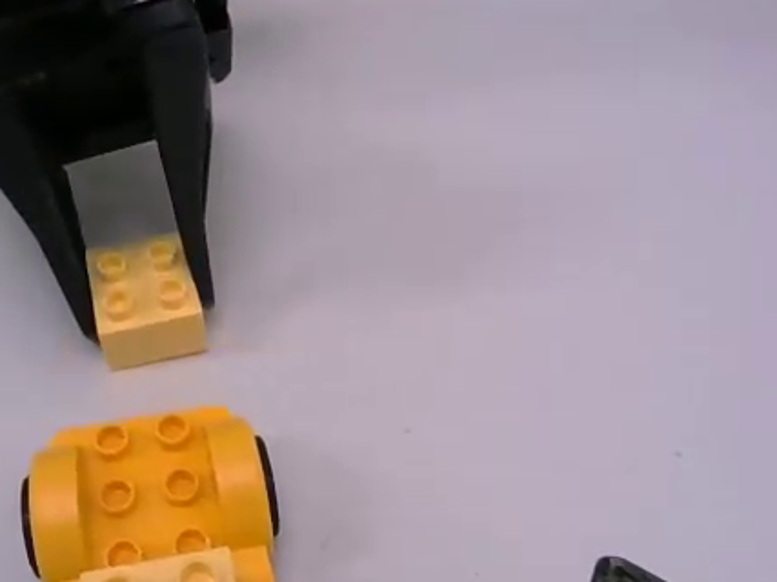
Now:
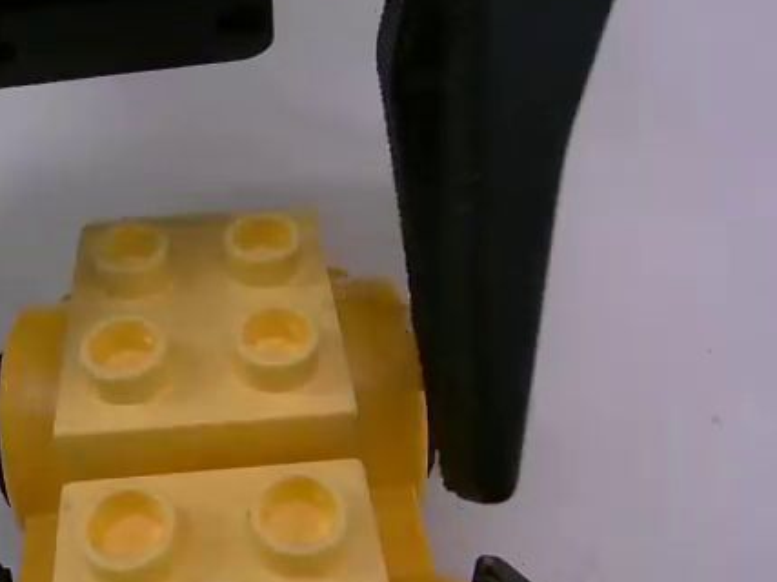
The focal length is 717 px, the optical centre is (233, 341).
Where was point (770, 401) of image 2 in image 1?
[456, 423]
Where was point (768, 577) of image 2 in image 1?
[446, 527]
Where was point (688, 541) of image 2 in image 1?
[407, 513]
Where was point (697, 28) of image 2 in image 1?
[434, 147]
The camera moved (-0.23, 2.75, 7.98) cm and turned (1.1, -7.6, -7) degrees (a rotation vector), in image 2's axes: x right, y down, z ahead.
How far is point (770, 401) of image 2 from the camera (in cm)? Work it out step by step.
In image 1: (456, 423)
Lens distortion: too large to triangulate
Estimated depth ≈ 12.2 cm
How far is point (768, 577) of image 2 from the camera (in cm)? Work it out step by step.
In image 1: (446, 527)
Lens distortion: too large to triangulate
Estimated depth ≈ 10.3 cm
